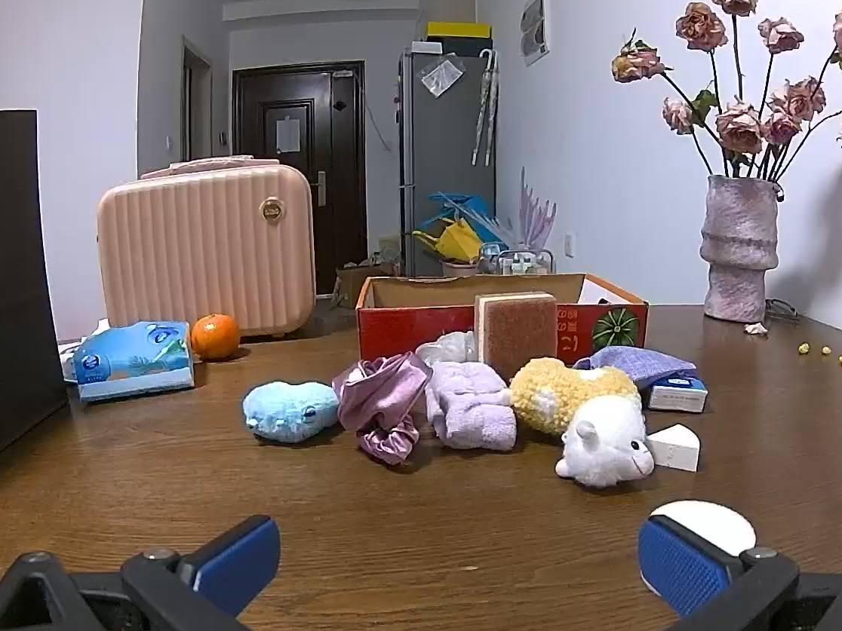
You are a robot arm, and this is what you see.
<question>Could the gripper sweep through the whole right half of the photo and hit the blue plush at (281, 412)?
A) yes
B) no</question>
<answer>B) no</answer>
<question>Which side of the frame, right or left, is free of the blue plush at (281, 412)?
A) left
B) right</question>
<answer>B) right</answer>
